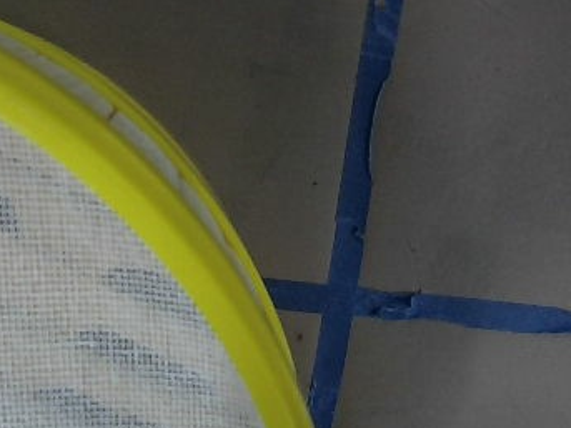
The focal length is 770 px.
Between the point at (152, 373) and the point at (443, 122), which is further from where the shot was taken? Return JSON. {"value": "point at (443, 122)"}
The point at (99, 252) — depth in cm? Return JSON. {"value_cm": 15.1}
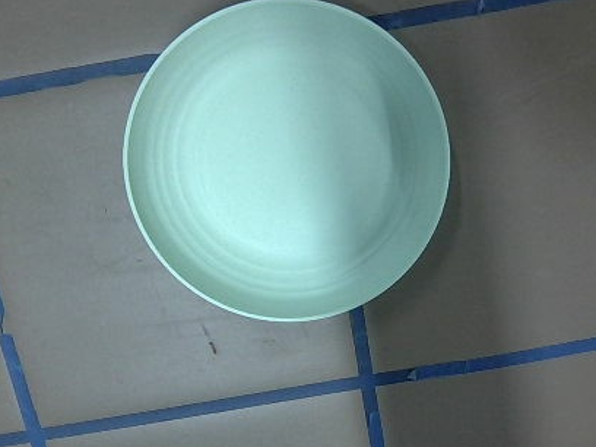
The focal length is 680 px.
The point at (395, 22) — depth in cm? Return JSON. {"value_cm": 42.2}
